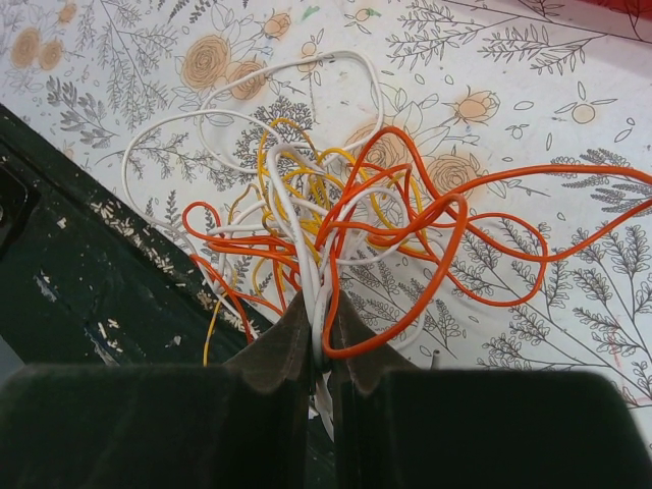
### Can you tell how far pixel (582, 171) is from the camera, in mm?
I'd say 176 millimetres.

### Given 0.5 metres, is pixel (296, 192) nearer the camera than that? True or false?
True

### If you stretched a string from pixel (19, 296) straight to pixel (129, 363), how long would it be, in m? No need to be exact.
Roughly 0.13 metres.

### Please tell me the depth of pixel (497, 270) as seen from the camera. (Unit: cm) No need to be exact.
I'd say 18 centimetres.

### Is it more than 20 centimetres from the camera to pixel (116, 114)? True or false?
True

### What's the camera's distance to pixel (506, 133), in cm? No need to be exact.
It's 19 centimetres away.

